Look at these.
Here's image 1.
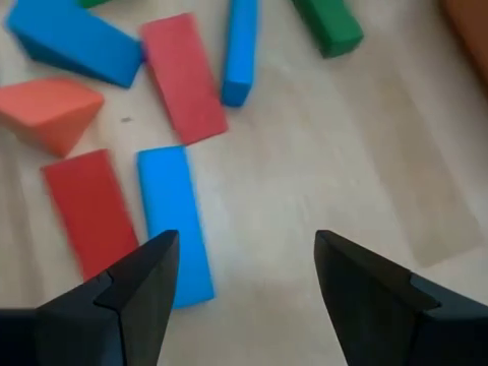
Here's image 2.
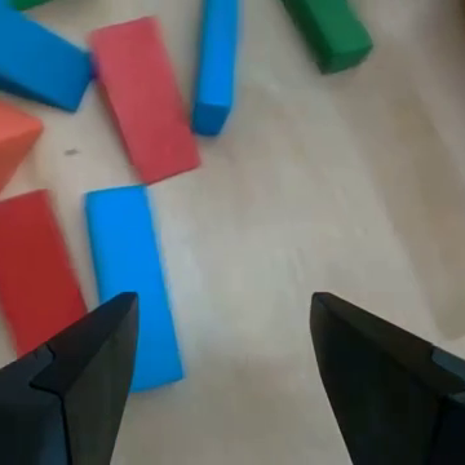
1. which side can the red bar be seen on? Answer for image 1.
Left.
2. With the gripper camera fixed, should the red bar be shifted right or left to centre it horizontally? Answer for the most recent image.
Right.
